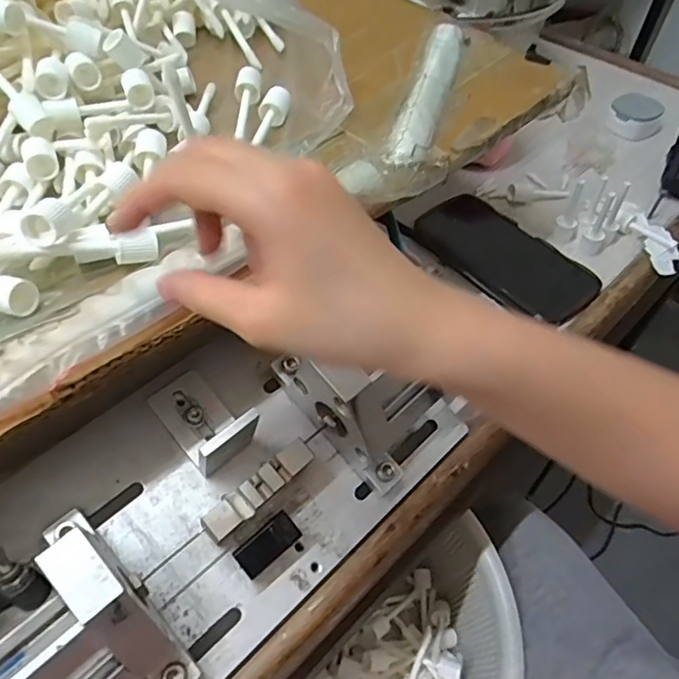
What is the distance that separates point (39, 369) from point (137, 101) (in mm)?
204

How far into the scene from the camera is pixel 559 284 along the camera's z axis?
506mm

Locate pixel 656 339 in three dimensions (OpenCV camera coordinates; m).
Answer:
(0.921, 0.001, 1.575)

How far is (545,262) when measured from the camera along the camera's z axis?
1.679 feet

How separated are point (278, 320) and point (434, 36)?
33.5cm

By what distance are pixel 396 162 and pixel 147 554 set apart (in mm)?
274

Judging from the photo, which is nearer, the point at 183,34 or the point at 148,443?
the point at 148,443

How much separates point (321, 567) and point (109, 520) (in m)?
0.125

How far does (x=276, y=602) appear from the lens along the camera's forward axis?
0.309 m

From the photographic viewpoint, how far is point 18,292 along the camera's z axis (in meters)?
0.263

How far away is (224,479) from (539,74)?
371 mm

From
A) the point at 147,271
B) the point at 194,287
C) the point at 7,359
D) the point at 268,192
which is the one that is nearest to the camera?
the point at 268,192

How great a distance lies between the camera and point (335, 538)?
1.087ft

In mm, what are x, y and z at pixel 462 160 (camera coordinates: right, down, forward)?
(82, -120, 363)

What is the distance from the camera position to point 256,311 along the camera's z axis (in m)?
0.201

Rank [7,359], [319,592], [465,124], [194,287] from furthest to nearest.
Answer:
[465,124] > [319,592] > [7,359] > [194,287]

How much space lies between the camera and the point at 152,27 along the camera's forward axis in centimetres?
44.9

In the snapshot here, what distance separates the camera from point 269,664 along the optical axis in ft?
0.985

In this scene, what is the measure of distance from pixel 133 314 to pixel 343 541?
18.4 cm

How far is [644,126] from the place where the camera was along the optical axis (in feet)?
2.085

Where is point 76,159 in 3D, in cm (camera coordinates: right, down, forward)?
(-16.6, -11.4, 34.3)

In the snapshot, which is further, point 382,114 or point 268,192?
point 382,114

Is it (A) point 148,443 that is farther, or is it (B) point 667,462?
(A) point 148,443
